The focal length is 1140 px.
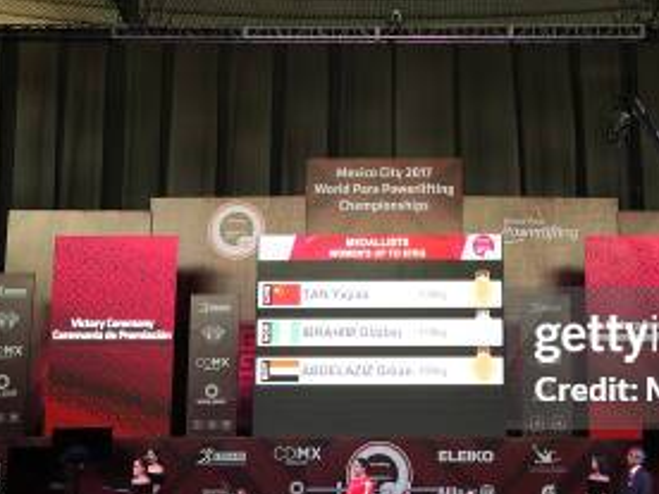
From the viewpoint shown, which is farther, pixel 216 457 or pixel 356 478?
pixel 216 457

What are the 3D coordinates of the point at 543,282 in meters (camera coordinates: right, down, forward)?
(3.18, 0.53, 16.91)

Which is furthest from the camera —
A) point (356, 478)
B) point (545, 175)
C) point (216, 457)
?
point (545, 175)

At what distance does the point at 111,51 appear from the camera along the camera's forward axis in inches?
761

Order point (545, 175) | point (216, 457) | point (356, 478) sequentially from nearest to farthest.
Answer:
1. point (356, 478)
2. point (216, 457)
3. point (545, 175)

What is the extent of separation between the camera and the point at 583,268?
16.9 metres

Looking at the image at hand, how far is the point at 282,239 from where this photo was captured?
1527 cm

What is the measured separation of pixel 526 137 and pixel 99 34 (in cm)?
719

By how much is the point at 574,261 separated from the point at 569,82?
345 cm

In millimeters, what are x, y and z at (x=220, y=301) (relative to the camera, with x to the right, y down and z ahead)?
(-1488, 750, 15825)

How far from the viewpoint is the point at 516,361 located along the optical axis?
1634 centimetres

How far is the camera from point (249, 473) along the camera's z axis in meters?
15.6

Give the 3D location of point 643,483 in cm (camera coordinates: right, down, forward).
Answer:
(299, 225, 1086)

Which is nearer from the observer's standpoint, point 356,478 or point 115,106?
point 356,478

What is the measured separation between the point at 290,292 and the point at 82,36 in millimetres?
6571

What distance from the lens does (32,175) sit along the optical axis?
1905 centimetres

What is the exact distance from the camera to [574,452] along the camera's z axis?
1539 cm

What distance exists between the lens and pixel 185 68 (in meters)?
19.2

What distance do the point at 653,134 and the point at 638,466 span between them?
24.2 feet

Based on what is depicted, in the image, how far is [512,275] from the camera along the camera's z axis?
16895 mm

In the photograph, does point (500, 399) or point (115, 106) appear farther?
point (115, 106)

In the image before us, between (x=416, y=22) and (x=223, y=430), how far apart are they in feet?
31.6

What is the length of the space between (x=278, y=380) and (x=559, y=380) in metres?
4.39
